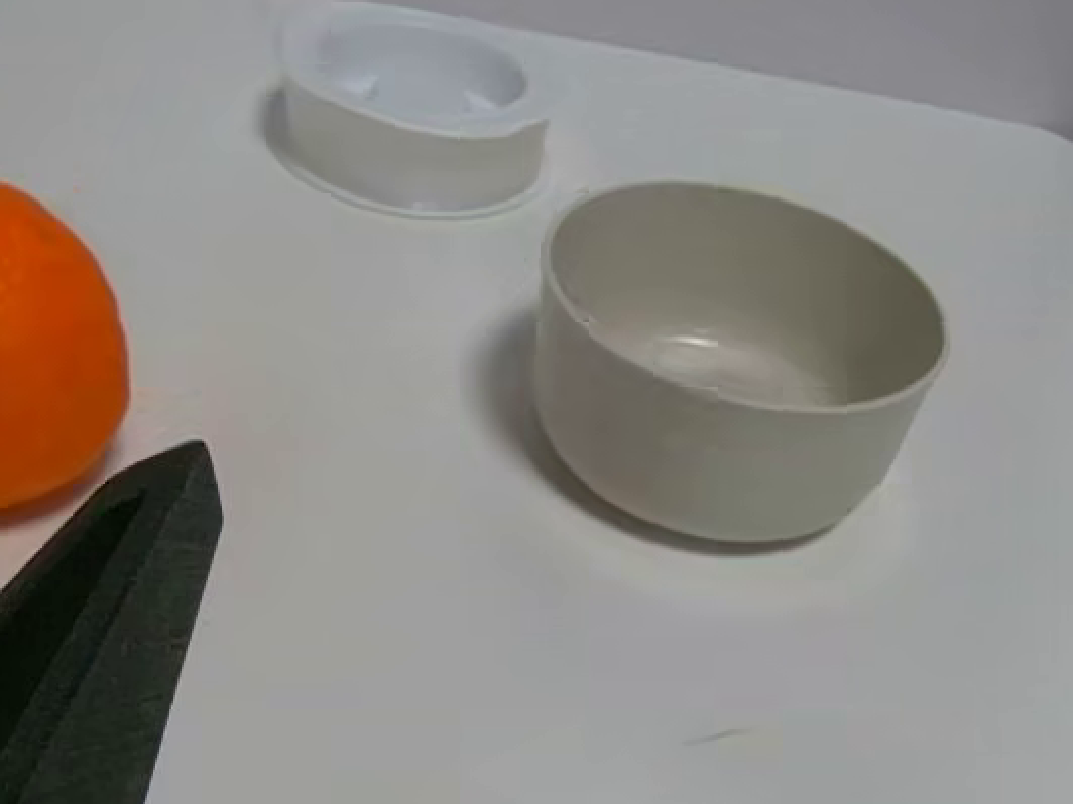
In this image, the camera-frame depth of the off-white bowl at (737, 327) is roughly 42.5 centimeters.
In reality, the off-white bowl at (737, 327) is 10.0 centimeters wide.
